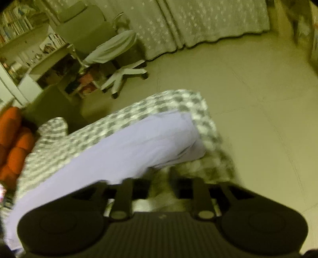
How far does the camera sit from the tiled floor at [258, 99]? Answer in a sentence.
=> It's about 67.2 centimetres away.
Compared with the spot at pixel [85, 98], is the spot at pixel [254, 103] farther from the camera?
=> nope
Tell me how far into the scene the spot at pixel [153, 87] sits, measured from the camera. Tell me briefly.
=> Close to 113.7 centimetres.
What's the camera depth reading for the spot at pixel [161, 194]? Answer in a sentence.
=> That's 15.3 centimetres.
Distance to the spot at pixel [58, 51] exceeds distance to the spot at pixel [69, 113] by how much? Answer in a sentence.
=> It's 37.3 centimetres deeper.
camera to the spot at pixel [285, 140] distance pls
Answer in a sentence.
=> Its depth is about 48.6 centimetres.
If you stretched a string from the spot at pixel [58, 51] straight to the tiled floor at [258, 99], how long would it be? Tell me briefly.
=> Approximately 170.8 centimetres.
